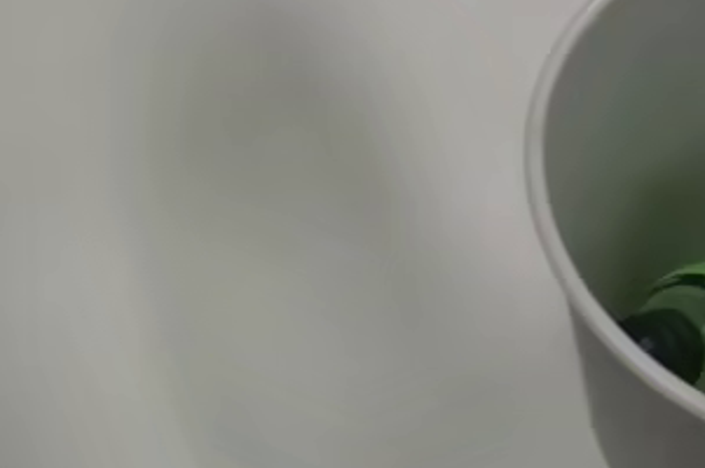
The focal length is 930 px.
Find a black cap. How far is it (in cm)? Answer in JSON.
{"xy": [673, 340], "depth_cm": 32.4}
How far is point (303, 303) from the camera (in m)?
0.546
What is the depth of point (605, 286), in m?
0.447
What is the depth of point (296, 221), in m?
0.569
